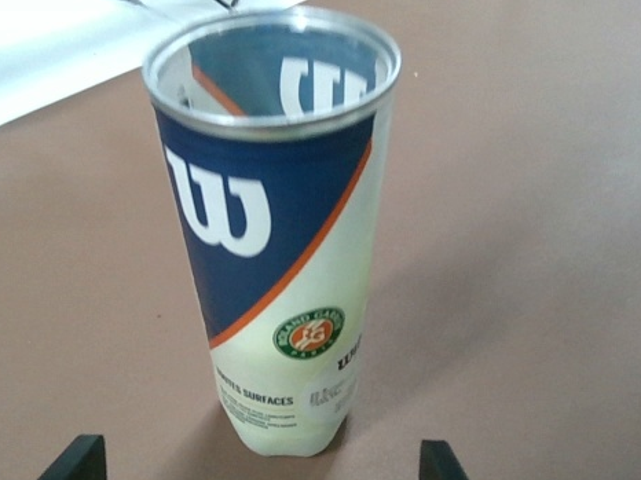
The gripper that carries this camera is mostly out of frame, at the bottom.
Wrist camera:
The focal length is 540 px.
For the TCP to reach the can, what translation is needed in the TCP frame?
0.3 cm right, then 6.8 cm up, then 0.9 cm forward
